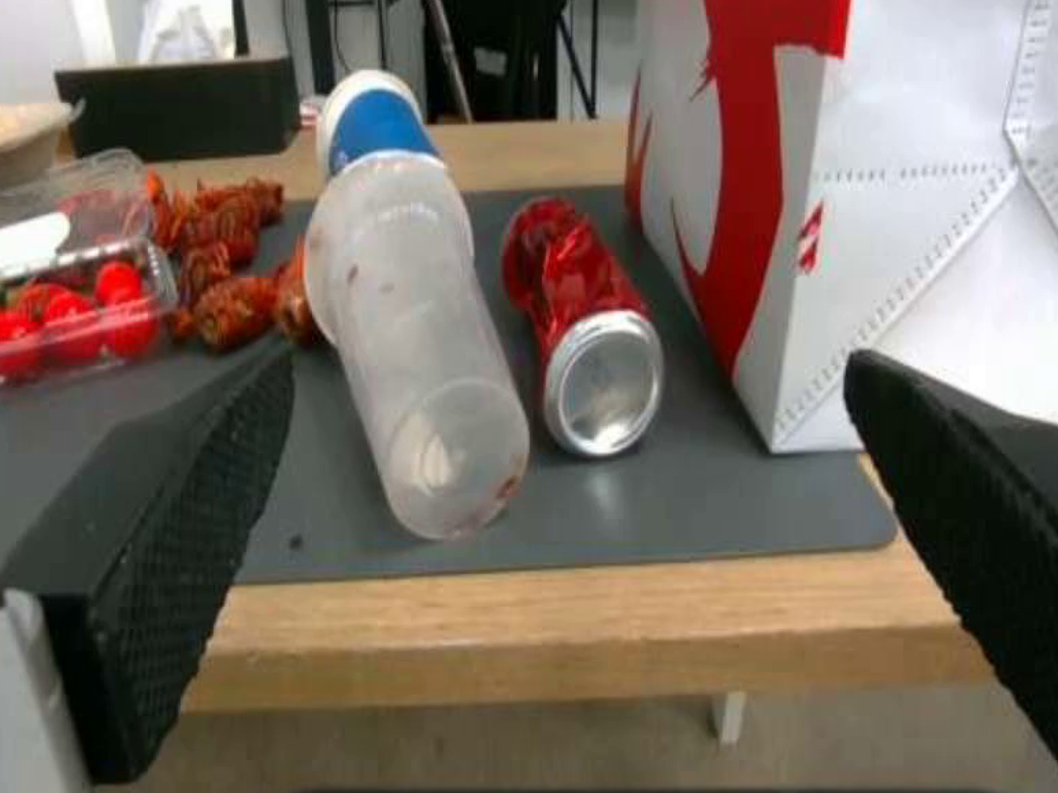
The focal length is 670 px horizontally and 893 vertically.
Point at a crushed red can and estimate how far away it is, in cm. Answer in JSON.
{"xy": [598, 341], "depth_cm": 27.5}
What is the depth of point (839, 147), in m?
0.248
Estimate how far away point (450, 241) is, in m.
0.316
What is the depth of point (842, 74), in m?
0.240
